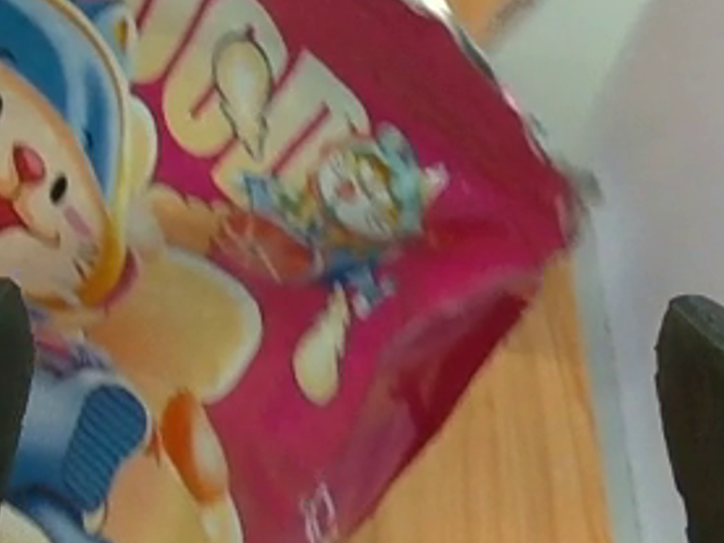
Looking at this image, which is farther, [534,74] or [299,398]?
[534,74]

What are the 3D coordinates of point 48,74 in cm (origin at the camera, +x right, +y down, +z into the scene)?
(-7.0, -4.5, 25.1)

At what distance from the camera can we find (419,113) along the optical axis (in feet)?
0.71

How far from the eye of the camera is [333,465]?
10.45 inches

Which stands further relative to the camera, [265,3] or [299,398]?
[299,398]

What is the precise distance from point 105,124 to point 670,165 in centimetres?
38.9

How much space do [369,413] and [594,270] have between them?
1.232 ft

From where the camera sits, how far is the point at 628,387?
564 mm

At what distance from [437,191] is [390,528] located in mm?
284

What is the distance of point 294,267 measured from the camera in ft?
0.80

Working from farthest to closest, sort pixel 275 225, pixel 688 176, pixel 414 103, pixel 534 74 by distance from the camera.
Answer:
pixel 688 176
pixel 534 74
pixel 275 225
pixel 414 103

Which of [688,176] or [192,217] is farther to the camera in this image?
[688,176]

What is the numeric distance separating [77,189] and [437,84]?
0.09 m

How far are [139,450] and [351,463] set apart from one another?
56mm

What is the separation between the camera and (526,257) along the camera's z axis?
0.22 m

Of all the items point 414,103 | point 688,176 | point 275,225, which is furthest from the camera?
point 688,176

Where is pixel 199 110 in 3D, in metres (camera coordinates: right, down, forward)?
(-0.034, -0.034, 0.237)

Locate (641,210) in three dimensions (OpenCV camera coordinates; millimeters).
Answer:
(148, -33, 588)

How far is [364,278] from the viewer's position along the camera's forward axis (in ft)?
0.78

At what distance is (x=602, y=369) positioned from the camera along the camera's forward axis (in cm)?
57.0

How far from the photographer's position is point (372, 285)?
238mm

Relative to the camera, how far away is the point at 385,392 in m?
0.25

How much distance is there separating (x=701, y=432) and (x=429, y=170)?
0.10 metres
